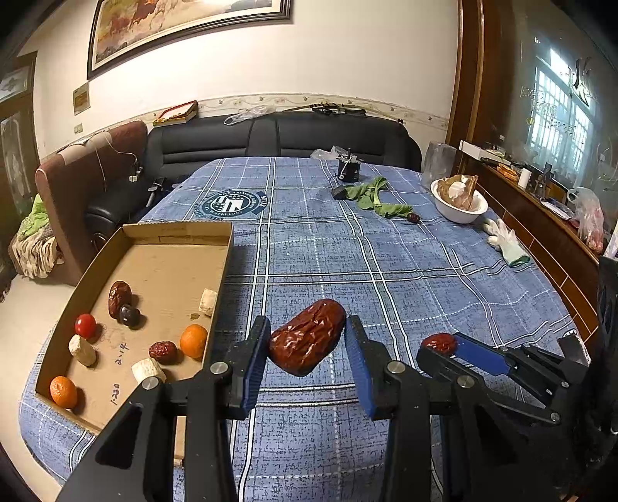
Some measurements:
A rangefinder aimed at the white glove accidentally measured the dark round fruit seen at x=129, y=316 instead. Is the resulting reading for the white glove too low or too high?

Too low.

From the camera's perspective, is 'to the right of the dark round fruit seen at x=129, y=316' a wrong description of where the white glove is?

No.

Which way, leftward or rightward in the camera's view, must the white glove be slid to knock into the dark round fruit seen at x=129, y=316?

Leftward.

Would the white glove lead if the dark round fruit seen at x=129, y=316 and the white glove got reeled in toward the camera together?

No.

